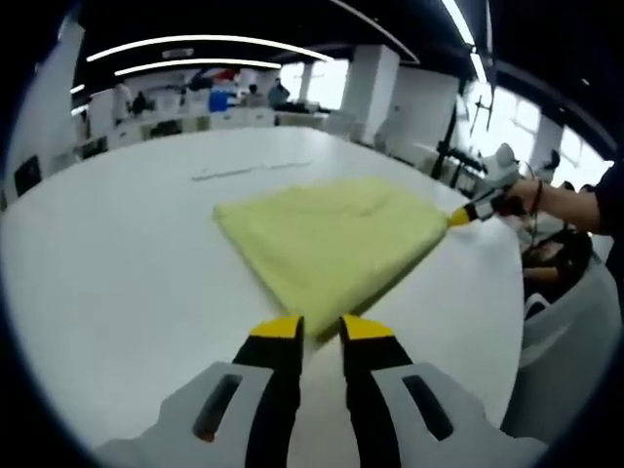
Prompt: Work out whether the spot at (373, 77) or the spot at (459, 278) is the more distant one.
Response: The spot at (373, 77)

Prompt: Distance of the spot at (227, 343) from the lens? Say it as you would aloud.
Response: Five inches

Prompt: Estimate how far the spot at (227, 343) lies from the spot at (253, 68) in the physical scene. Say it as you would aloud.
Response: Two hundred sixty-six inches

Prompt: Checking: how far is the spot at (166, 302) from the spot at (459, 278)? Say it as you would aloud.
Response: Fourteen inches

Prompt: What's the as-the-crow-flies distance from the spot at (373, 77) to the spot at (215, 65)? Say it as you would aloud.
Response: One hundred seventy-three inches

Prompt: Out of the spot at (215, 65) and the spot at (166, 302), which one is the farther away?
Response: The spot at (215, 65)

